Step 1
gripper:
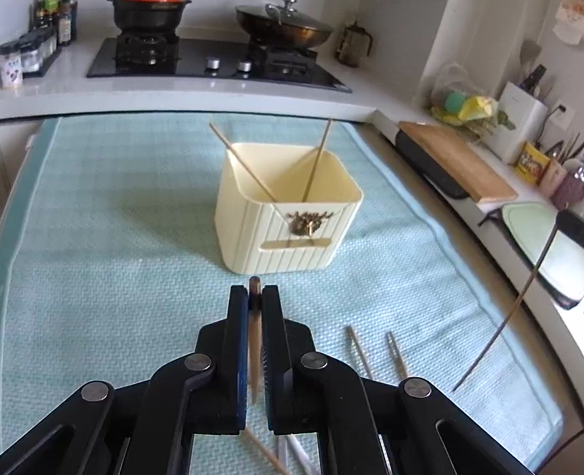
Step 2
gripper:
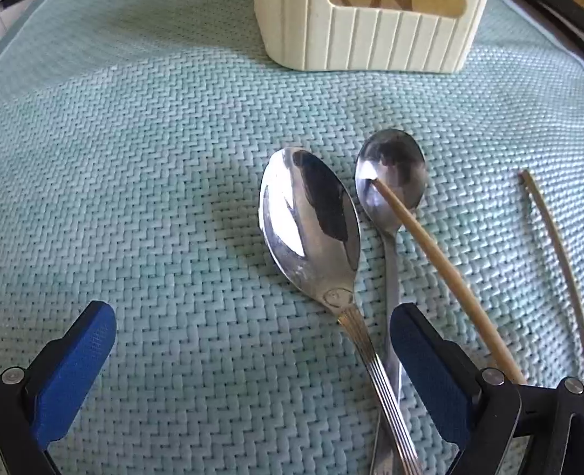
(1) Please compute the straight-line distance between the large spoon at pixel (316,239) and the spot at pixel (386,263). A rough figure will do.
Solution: 36 mm
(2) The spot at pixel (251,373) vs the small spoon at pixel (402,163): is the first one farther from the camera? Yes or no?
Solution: no
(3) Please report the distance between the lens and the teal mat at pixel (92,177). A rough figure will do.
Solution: 155 mm
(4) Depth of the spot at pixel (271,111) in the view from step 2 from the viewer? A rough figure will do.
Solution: 182 mm
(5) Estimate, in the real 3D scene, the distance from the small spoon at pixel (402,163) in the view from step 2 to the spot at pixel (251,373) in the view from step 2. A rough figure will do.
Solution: 109 mm
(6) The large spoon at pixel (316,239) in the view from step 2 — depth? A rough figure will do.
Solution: 127 mm
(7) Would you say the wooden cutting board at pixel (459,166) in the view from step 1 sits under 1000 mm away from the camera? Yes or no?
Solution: yes
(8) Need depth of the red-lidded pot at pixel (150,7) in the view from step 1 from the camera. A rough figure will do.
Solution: 662 mm
